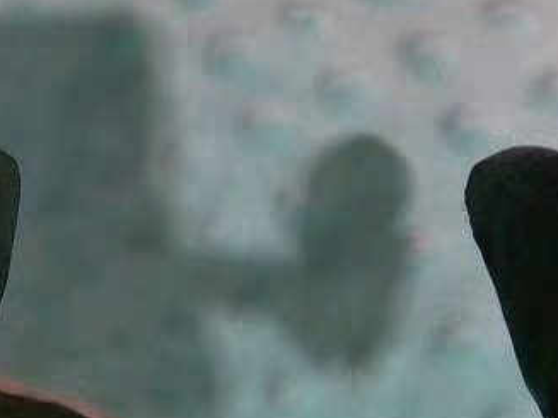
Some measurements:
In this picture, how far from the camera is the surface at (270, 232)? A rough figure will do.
about 15 centimetres
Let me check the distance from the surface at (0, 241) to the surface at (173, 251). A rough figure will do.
about 6 centimetres
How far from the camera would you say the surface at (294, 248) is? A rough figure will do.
about 15 centimetres
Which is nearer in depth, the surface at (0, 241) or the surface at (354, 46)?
the surface at (0, 241)
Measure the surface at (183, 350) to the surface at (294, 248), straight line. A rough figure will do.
about 4 centimetres
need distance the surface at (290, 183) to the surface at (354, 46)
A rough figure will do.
about 3 centimetres
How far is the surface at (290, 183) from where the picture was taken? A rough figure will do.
about 14 centimetres
